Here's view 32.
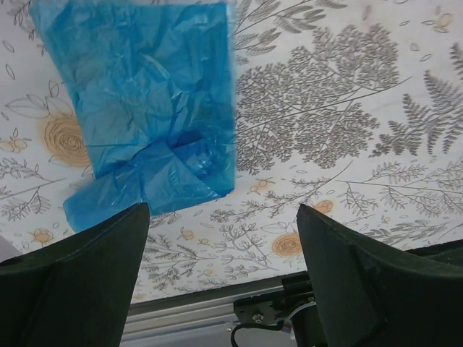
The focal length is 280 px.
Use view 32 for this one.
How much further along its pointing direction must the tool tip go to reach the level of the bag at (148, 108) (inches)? 2.9
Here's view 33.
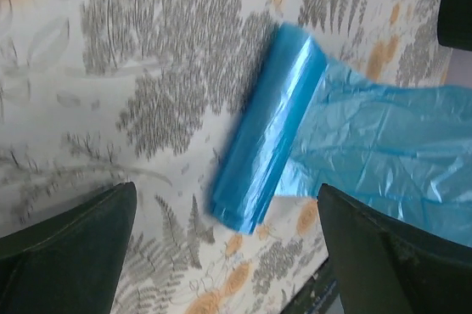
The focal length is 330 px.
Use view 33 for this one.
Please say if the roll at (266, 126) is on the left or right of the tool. right
